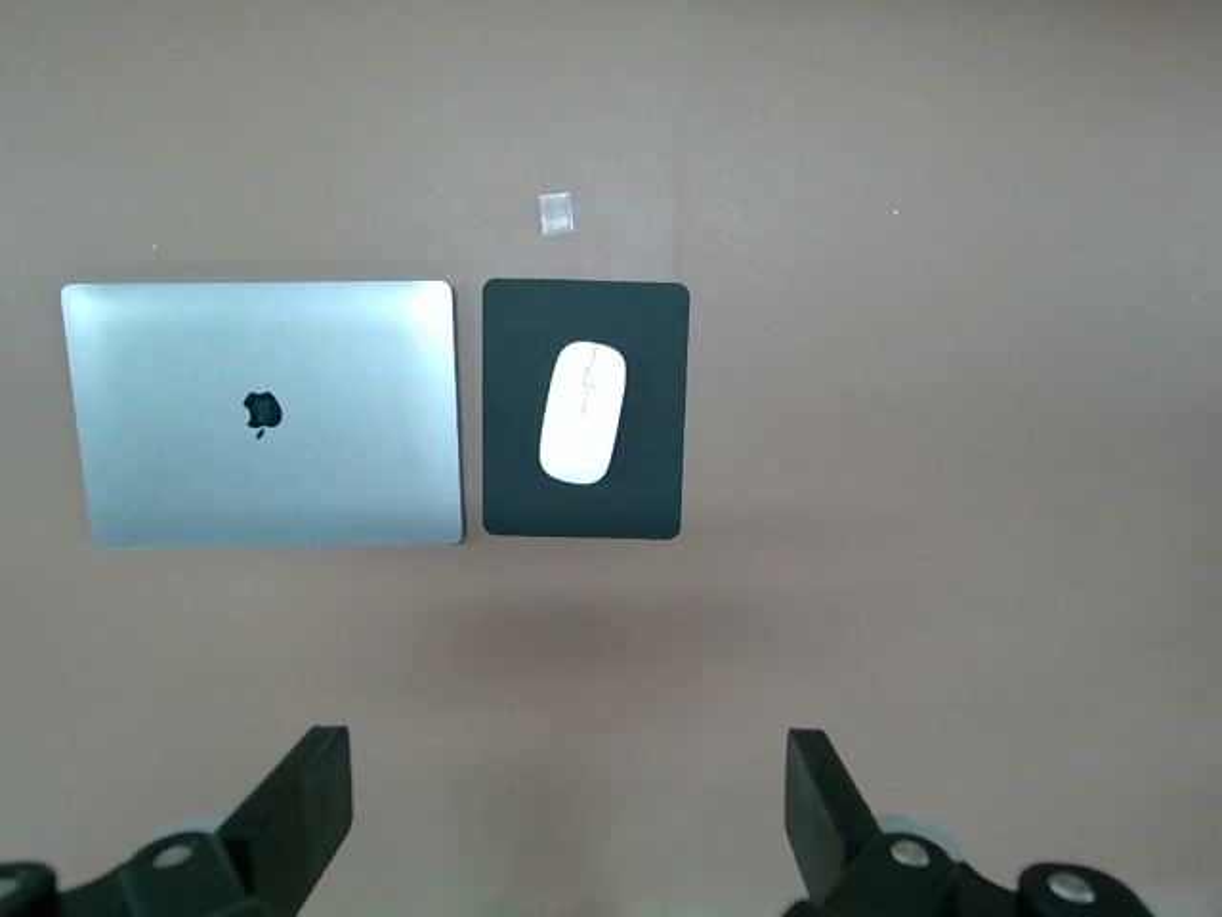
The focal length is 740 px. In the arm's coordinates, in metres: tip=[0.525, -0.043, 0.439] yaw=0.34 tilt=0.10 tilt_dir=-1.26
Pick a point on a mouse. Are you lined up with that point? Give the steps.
Mouse: at (583, 409)
Going straight down, the gripper lands at: (605, 443)
Offset right in the picture ≈ -0.017 m
Offset up in the picture ≈ 0.027 m
Picture right, in the arm's axes = (cos(yaw), sin(yaw)) = (cos(0.34), sin(0.34)) = (0.943, 0.333)
Picture up, in the arm's axes = (-sin(yaw), cos(yaw)) = (-0.333, 0.943)
Move = offset right × picture right + offset up × picture up = -0.017 × (0.943, 0.333) + 0.027 × (-0.333, 0.943) = (-0.025, 0.020) m
New position = tip + move = (0.525, -0.043) + (-0.025, 0.020) = (0.500, -0.023) m
Length of the move = √((-0.025)² + 0.020²) = 0.032 m
Lined up (within 0.02 m)? 0.032 ≥ 0.02, so no
